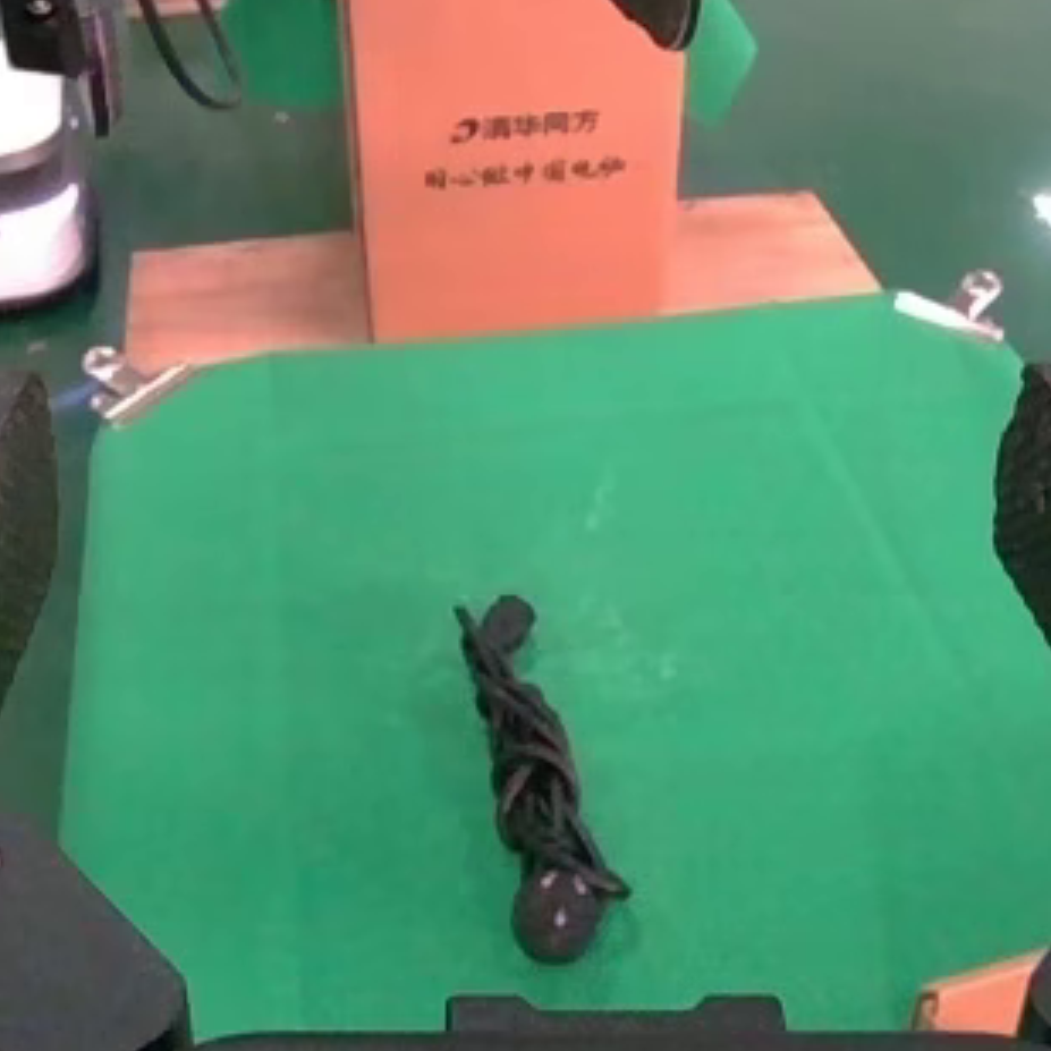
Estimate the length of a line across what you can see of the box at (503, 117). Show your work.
Real span ~ 38.8 cm
Opposite edges: (354, 128), (680, 104)
Span in pixels = sqrt((680 - 354)**2 + (128 - 104)**2) = 327 px
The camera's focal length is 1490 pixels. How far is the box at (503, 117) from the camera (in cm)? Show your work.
Depth = focal length * real span / span in pixels = 1490 * 38.8 / 327 = 176.8 cm
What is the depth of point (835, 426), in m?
0.897
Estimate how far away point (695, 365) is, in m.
0.950
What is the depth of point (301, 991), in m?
0.601
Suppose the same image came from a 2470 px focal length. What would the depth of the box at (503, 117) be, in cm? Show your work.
Depth = focal length * real span / span in pixels = 2470 * 38.8 / 327 = 293.1 cm
